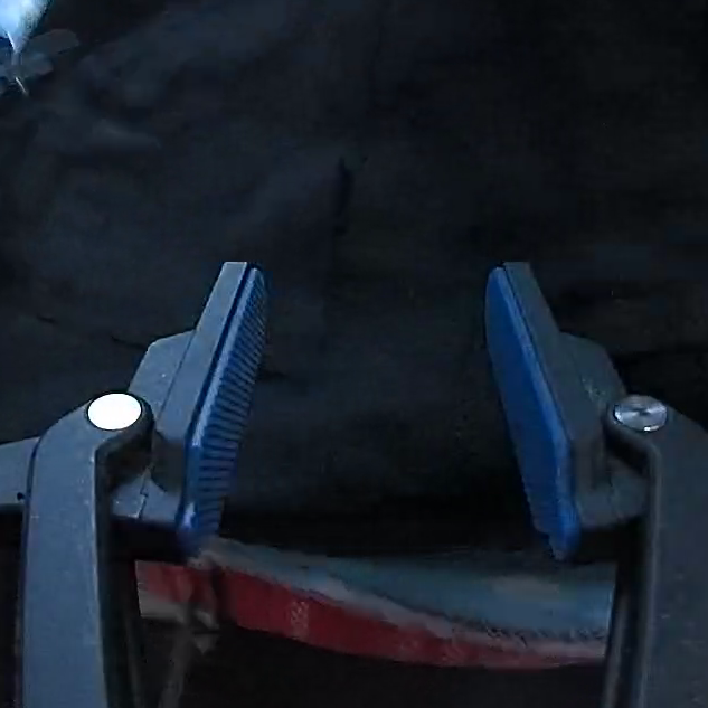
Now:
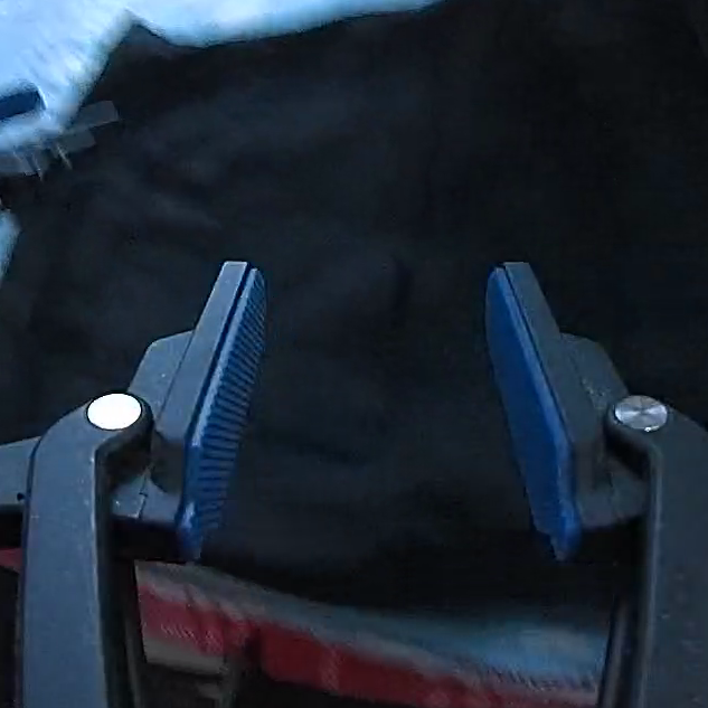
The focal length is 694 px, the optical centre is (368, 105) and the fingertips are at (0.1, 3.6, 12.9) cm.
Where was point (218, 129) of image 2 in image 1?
[158, 46]
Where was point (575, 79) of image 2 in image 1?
out of view
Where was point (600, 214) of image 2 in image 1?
[553, 100]
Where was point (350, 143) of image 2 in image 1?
[291, 46]
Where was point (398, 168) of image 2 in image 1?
[338, 69]
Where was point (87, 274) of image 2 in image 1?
[30, 204]
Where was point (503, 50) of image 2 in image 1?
out of view
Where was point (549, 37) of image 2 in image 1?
out of view
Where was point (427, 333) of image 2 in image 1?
[371, 239]
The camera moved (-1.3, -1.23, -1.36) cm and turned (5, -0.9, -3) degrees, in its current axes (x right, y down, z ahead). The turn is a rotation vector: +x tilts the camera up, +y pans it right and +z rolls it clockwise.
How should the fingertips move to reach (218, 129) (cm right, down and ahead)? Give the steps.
In image 1: (158, 46)
Lens distortion: too large to triangulate
Estimated depth ≈ 25.0 cm
Right of the camera = (x - centre x) × depth / focal length = (218 - 368) × 25.0 / 694 = -5.4 cm
Down from the camera = (y - centre y) × depth / focal length = (129 - 105) × 25.0 / 694 = 0.9 cm
From the fingertips = (right, down, depth) - fingertips = (-5.4, 0.9, 25.0) - (0.1, 3.6, 12.9) = (-5.5, -2.7, 12.1) cm
Between the fingers? no
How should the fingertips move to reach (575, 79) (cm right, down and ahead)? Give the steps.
In image 1: out of view, so can't triangulate
Estimated depth ≈ 17.0 cm
Right of the camera = (x - centre x) × depth / focal length = (575 - 368) × 17.0 / 694 = 5.1 cm
Down from the camera = (y - centre y) × depth / focal length = (79 - 105) × 17.0 / 694 = -0.6 cm
From the fingertips = (right, down, depth) - fingertips = (5.1, -0.6, 17.0) - (0.1, 3.6, 12.9) = (5.0, -4.2, 4.1) cm
Between the fingers? no
